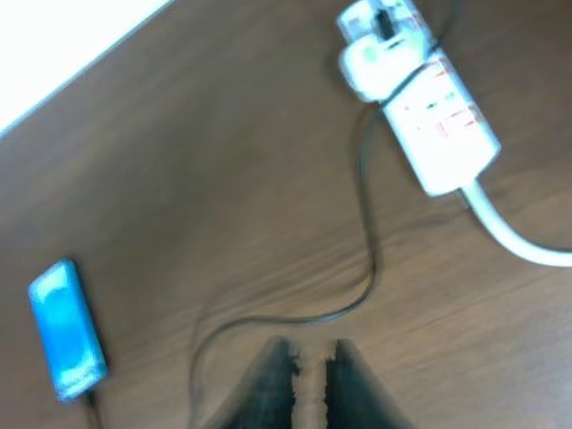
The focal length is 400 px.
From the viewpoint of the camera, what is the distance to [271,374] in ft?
0.248

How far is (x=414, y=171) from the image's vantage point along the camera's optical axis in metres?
0.365

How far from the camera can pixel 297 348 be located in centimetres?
38.4

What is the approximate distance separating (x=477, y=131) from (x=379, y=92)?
9.2cm

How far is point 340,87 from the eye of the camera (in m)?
0.412

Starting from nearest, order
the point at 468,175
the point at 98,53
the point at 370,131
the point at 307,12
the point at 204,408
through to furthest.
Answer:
the point at 468,175 < the point at 370,131 < the point at 204,408 < the point at 307,12 < the point at 98,53

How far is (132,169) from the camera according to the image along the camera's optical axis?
51.3 cm

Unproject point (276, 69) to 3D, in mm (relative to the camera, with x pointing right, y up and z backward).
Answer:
(-9, 165, -449)

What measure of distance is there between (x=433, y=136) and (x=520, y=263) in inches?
5.09

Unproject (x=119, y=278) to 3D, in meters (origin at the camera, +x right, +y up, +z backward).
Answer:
(-0.199, -0.076, -0.492)

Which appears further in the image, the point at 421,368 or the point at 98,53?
the point at 98,53

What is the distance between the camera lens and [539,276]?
0.308 m

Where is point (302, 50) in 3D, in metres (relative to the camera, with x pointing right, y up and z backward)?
(0.019, 0.182, -0.439)

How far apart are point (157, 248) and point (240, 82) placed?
217 mm

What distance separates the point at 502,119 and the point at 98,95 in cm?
51.0

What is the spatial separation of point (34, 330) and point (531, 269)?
581mm

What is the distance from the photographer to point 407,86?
0.352 meters

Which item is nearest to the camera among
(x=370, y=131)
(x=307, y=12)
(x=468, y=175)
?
(x=468, y=175)

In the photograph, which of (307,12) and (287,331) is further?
(307,12)

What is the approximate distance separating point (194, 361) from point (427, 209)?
0.939ft

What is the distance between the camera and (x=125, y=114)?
21.06 inches

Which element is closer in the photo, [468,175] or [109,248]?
[468,175]

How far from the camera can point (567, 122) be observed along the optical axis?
1.041ft
